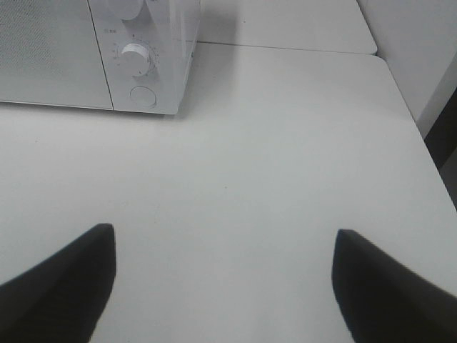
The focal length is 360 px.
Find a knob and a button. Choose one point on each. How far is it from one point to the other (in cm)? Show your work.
Knob: at (136, 57), depth ~ 43.7 cm
Button: at (143, 96), depth ~ 49.7 cm
Offset across the image ~ 3.8 cm
Depth offset = 49.7 - 43.7 = 6.0 cm
Straight-line distance = sqrt(offset across the image**2 + depth offset**2) = sqrt(3.8**2 + 6.0**2) = 7.1 cm
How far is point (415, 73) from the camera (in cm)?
57.3
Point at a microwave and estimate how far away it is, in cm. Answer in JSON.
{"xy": [115, 55], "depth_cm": 45.4}
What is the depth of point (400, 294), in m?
0.085
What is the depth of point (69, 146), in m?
0.481
